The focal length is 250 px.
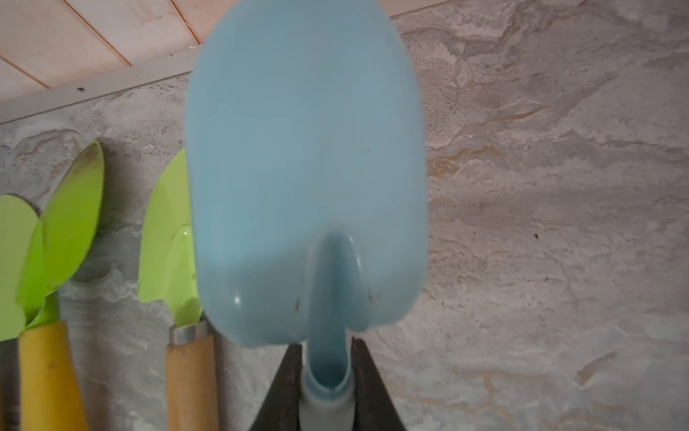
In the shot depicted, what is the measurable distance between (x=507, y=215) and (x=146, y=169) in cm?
23.0

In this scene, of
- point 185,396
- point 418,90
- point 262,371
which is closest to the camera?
point 185,396

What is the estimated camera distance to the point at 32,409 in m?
0.12

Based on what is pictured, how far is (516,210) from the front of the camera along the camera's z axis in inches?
5.93

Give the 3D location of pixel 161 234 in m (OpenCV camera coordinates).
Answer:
(-0.109, 0.010, 0.144)

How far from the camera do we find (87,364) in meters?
0.14

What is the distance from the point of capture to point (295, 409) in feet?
0.22

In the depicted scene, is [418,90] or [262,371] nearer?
[262,371]

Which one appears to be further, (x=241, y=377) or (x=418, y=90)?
(x=418, y=90)

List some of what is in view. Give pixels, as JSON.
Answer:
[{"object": "blue shovel", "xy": [307, 144]}]

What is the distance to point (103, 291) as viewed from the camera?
0.15 metres

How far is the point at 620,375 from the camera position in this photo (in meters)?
0.14

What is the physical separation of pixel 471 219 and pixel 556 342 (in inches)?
2.79

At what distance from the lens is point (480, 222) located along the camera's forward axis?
0.15m

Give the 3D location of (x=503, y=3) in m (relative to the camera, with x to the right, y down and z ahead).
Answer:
(0.106, -0.132, 0.173)

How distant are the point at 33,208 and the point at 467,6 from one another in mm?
325

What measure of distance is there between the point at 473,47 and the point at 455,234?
0.12 m

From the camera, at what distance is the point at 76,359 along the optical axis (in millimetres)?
145
